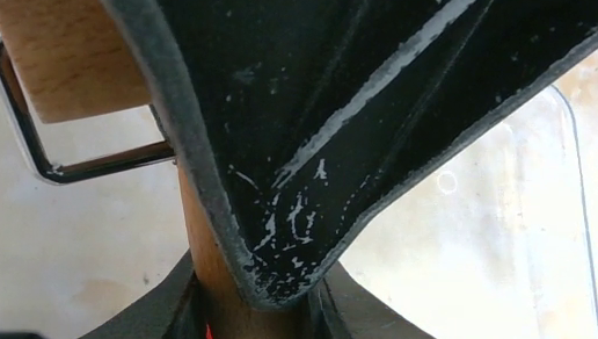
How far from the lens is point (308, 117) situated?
7.1 centimetres

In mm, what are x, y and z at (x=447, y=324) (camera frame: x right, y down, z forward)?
(66, 70, 228)

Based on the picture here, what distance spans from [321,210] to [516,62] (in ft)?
0.120

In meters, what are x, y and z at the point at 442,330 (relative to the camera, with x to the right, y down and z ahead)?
(0.063, 0.072, 0.226)

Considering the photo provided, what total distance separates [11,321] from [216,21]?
6.59 inches

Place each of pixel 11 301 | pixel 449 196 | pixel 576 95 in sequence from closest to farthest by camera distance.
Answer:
pixel 11 301, pixel 449 196, pixel 576 95

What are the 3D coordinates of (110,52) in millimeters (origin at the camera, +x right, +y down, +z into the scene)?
(-24, -15, 64)

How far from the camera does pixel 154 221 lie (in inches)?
7.88

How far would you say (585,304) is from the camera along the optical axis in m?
0.254

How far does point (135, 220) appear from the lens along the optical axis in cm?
19.8

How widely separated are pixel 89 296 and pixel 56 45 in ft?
0.481

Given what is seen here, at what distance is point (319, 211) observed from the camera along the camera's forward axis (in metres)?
0.084

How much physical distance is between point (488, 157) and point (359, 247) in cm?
8.8

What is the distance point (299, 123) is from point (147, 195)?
0.480 feet

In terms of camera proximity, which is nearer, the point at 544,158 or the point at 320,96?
the point at 320,96

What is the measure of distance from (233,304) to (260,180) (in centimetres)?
4.5

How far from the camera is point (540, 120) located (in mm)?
280

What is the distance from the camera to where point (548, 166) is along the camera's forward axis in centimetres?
27.2

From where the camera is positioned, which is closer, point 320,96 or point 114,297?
point 320,96

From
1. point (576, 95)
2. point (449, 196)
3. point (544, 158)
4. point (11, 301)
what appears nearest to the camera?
point (11, 301)

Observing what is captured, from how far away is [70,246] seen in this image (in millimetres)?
187

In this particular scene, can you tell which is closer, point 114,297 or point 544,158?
point 114,297

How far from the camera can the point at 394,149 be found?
3.35 inches
